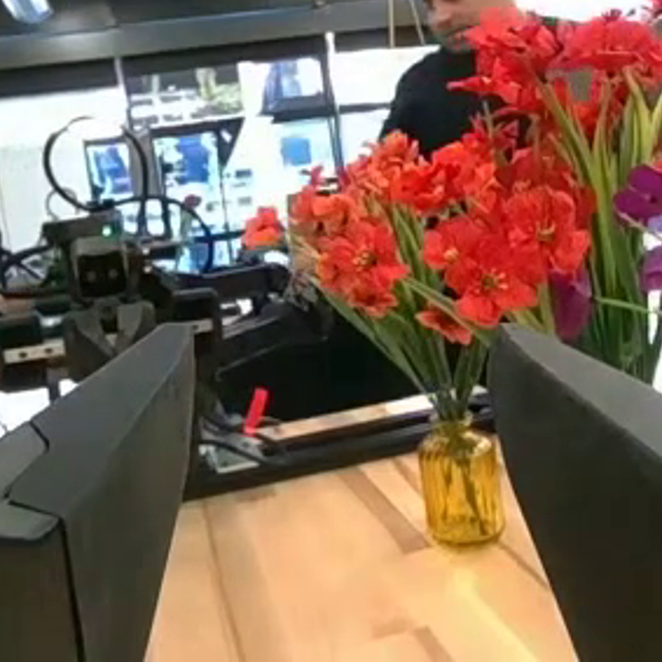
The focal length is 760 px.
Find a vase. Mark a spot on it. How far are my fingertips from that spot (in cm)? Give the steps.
Where the fingertips would meet: pixel (363, 363), depth ~ 10.9 cm
Vase: pixel (457, 452), depth ~ 59.0 cm
Forward = object depth - fingertip depth = 59.0 - 10.9 = 48.1 cm
Right of the fingertips ~ 12.0 cm
Down from the fingertips ~ 15.2 cm
Distance = sqrt(forward**2 + right**2 + down**2) = sqrt(48.1**2 + 12.0**2 + 15.2**2) = 51.9 cm
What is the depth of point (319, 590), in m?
0.551
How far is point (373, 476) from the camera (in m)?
0.756
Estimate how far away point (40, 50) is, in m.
4.819
